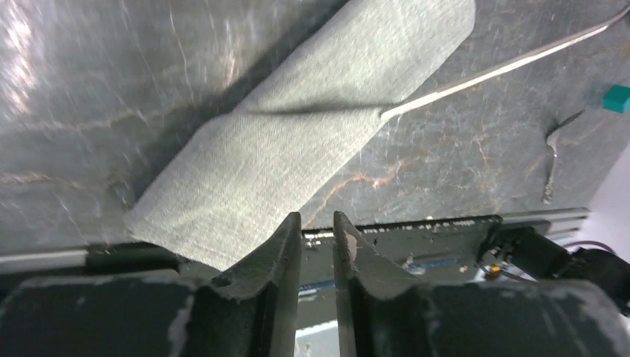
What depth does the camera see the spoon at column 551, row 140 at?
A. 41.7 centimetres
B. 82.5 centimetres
A
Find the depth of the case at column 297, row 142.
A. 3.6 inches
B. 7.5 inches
B
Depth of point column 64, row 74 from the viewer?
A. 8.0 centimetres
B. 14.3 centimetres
B
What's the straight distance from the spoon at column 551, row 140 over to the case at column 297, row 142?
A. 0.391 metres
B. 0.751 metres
A
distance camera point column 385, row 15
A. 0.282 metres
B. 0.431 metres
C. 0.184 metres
C
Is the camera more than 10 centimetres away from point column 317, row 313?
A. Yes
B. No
A
